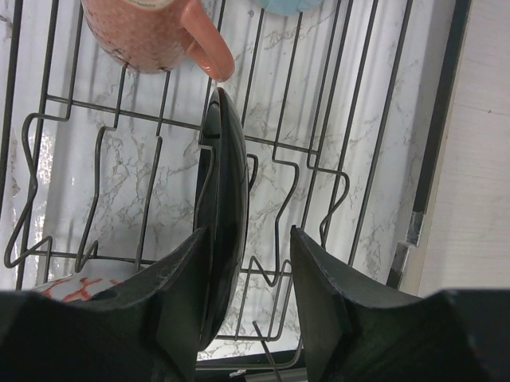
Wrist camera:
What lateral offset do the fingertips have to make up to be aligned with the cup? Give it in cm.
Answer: 5.0 centimetres to the left.
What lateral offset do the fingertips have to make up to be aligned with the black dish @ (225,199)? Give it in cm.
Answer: 1.0 centimetres to the left.
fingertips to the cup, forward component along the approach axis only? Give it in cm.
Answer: About 7.9 centimetres.
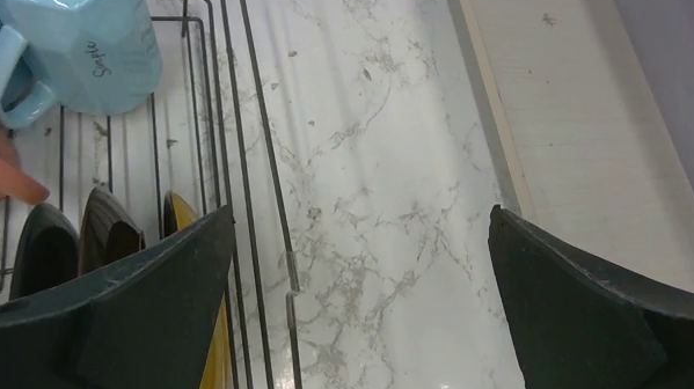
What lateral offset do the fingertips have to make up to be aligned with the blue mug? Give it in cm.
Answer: 15.0 centimetres to the left.
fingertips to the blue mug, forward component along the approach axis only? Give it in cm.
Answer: About 13.4 centimetres.
